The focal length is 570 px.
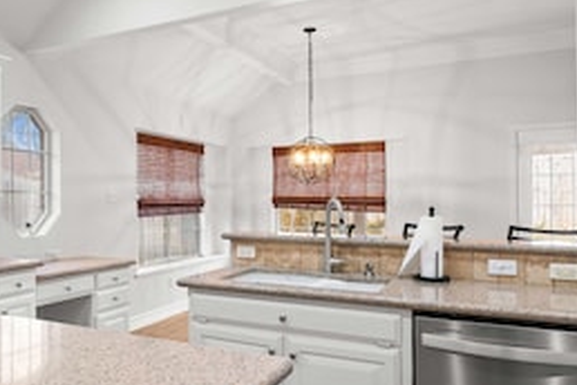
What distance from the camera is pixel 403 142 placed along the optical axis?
23.3ft

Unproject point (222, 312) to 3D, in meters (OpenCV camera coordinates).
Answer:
(-0.31, 0.55, 2.52)

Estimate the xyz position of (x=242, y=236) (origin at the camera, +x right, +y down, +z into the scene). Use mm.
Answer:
(-285, 258, 3237)

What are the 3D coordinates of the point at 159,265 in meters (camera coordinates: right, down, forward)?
(-1.43, 0.80, 6.04)

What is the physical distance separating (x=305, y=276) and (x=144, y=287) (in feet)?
10.3

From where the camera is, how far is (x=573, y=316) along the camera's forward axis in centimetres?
200

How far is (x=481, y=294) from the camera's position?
2.40 metres

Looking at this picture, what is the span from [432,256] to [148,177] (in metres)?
4.01

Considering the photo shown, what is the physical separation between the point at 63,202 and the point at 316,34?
10.2ft

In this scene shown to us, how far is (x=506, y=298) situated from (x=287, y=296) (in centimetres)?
82

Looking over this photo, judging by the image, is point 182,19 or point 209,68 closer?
point 182,19

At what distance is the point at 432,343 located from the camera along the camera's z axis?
2146mm

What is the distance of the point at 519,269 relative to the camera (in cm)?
271

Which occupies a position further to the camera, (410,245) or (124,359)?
(410,245)

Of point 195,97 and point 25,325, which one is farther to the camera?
point 195,97

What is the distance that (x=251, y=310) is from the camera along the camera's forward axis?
8.09 ft

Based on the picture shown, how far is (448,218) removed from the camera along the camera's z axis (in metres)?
6.89

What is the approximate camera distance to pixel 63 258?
174 inches

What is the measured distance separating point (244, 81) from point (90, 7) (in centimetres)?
336

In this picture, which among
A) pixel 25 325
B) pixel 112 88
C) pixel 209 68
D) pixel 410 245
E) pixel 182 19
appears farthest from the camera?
pixel 209 68

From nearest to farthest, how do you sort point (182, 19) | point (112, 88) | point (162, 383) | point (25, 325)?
1. point (162, 383)
2. point (25, 325)
3. point (182, 19)
4. point (112, 88)

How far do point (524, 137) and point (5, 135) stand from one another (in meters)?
5.16

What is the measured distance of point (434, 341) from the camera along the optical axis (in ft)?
7.02
